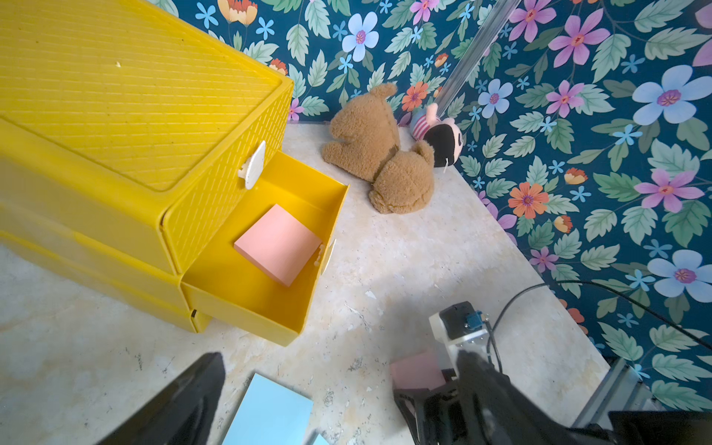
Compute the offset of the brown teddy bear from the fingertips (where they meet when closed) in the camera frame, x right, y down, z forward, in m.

(0.044, -0.176, 0.378)

